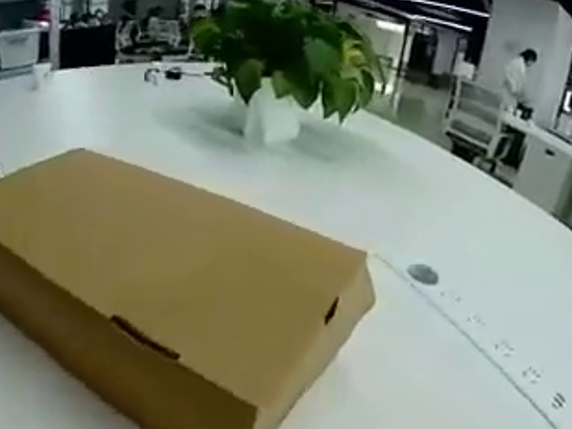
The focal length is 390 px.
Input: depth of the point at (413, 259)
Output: About 0.452 m
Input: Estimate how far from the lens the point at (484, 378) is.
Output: About 0.297 m
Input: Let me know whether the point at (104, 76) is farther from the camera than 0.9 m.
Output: Yes
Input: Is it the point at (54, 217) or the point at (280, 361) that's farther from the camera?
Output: The point at (54, 217)
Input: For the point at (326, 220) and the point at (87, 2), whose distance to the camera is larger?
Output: The point at (87, 2)
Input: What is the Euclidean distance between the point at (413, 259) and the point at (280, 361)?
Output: About 0.332 m
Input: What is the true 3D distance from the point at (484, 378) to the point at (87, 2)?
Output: About 7.026 m
